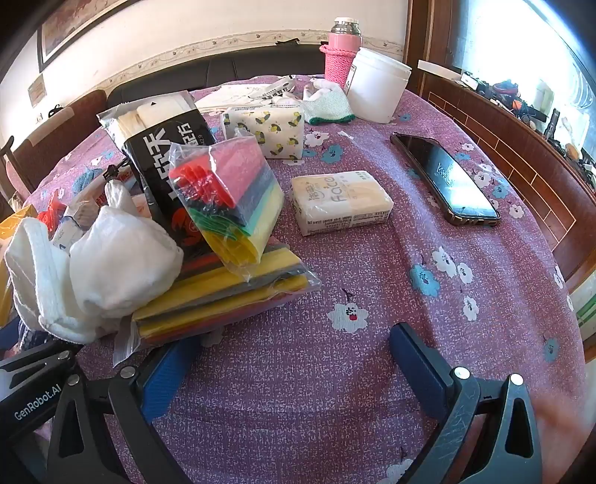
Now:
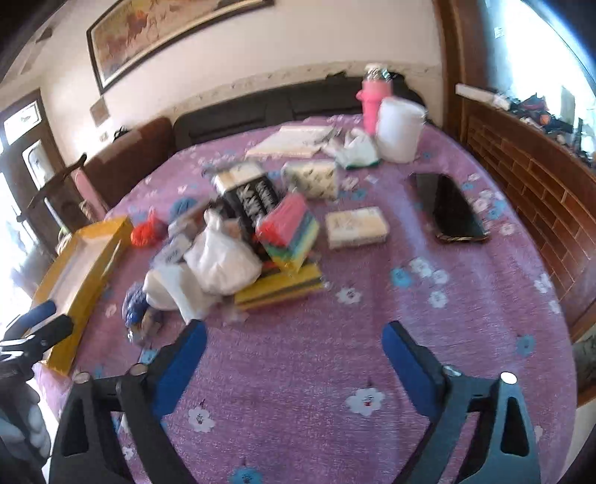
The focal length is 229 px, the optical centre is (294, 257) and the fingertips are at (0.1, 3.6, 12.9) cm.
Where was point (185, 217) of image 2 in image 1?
[82, 195]
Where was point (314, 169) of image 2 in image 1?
[272, 113]
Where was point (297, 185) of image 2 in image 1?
[247, 130]
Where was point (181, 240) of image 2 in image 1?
[68, 228]
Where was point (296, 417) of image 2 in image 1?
out of view
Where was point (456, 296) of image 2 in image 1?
[487, 299]
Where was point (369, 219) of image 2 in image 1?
[363, 185]
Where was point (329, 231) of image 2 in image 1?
[301, 203]
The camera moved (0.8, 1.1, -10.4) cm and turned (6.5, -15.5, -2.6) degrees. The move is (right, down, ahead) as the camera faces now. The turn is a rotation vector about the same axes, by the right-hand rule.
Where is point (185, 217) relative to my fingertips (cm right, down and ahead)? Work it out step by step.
In image 1: (82, 195)
Lens distortion: too large to triangulate
Estimated depth ≈ 27.7 cm
Right of the camera ≈ -14.5 cm
Down from the camera ≈ -5.3 cm
Offset = (right, down, depth) - fingertips = (-14.5, -5.3, 27.7) - (0.1, 3.6, 12.9) = (-14.6, -8.9, 14.8) cm
Would the fingertips close on that exact spot? no
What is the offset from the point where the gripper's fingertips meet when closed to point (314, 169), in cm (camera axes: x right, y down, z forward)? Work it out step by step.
In image 1: (272, 113)
Lens distortion: too large to triangulate
Estimated depth ≈ 28.7 cm
Right of the camera ≈ 2.7 cm
Down from the camera ≈ -11.6 cm
Offset = (right, down, depth) - fingertips = (2.7, -11.6, 28.7) - (0.1, 3.6, 12.9) = (2.6, -15.2, 15.8) cm
Would the fingertips close on that exact spot? no
